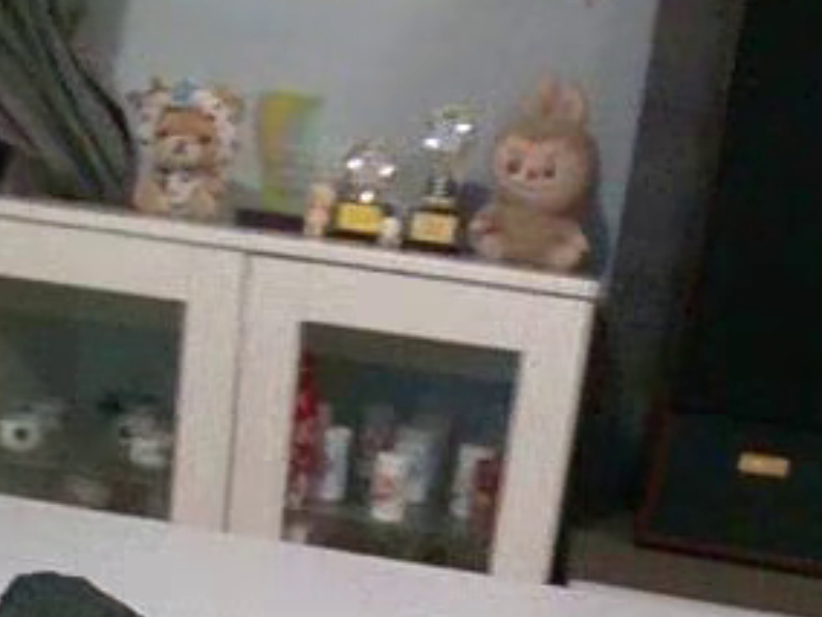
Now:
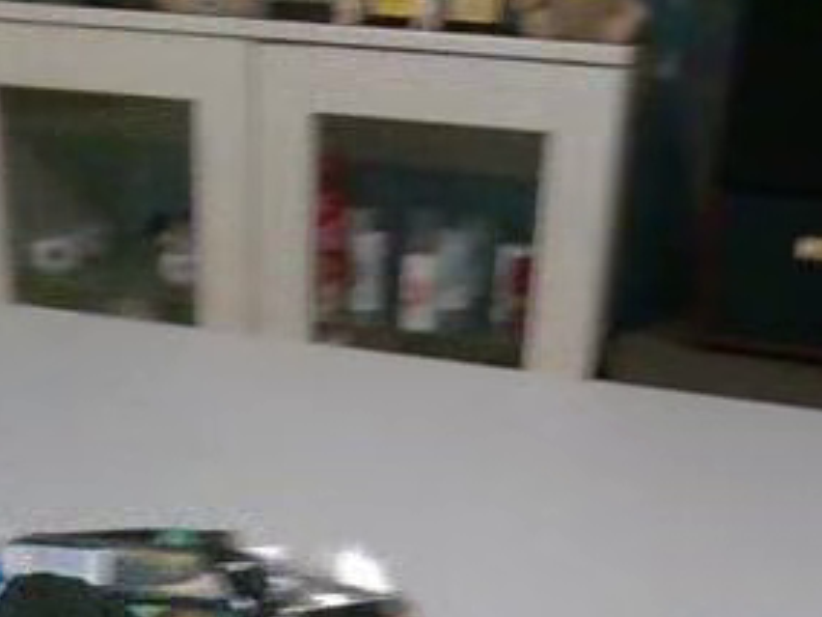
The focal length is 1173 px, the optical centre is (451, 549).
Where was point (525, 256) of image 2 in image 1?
[490, 459]
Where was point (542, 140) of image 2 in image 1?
[515, 359]
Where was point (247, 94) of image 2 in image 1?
[235, 299]
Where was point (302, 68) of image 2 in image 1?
[291, 279]
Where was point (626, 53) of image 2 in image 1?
[592, 287]
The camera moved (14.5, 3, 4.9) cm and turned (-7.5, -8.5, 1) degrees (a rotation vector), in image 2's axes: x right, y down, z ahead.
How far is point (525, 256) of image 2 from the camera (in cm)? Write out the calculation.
Same point in image 1: (490, 459)
Lens distortion: small
Corrected for the turn = (490, 459) rotated by (7.5, 8.5, -1) degrees = (666, 297)
Parallax in x = 666 - 525 = 141 px
Pixels from centre = 666 - 451 = 215 px
Depth = (focal length × move right - pixels from centre × move ahead) / parallax = (1173 × 14.5 - 215 × 4.9) / 141 = (17008.5 - 1053.5) / 141 = 15955 / 141 = 113.2 cm
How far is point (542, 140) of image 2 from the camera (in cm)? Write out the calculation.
Same point in image 1: (515, 359)
Lens distortion: small
Corrected for the turn = (515, 359) rotated by (7.5, 8.5, -1) degrees = (692, 189)
Parallax in x = 692 - 542 = 150 px
Pixels from centre = 692 - 451 = 241 px
Depth = (focal length × move right - pixels from centre × move ahead) / parallax = (1173 × 14.5 - 241 × 4.9) / 150 = (17008.5 - 1180.9) / 150 = 15827.6 / 150 = 105.5 cm
